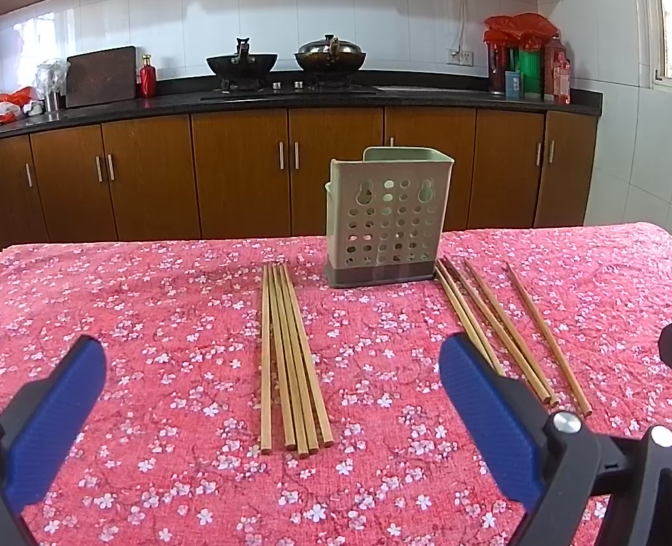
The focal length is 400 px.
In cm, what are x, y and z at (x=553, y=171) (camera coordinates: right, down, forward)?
(105.8, -44.4, 168.6)

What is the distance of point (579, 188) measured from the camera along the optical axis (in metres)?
1.76

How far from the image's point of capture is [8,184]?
1.33 meters

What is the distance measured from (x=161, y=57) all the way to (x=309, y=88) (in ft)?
2.79

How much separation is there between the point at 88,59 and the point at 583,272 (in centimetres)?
223.3

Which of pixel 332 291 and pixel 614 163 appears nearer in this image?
pixel 332 291

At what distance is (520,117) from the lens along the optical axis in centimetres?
154.7

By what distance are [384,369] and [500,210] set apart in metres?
1.63

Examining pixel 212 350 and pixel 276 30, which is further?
pixel 276 30

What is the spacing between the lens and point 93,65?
1590 mm

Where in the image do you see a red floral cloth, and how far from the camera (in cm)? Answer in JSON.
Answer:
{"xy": [179, 522], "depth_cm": 19.0}

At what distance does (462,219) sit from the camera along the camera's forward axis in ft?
5.71

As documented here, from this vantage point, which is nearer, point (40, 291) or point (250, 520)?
point (250, 520)

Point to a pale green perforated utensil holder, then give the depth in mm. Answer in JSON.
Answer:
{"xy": [385, 220], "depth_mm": 420}

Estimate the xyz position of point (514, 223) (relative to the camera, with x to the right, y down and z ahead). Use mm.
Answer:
(864, -213, 1788)

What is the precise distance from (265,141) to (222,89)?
1.385 feet

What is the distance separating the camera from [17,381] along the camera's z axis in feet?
0.85

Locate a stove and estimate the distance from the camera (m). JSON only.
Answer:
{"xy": [286, 90], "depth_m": 1.513}

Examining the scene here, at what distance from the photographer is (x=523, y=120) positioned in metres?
1.55

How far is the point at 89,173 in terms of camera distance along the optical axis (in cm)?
138.7
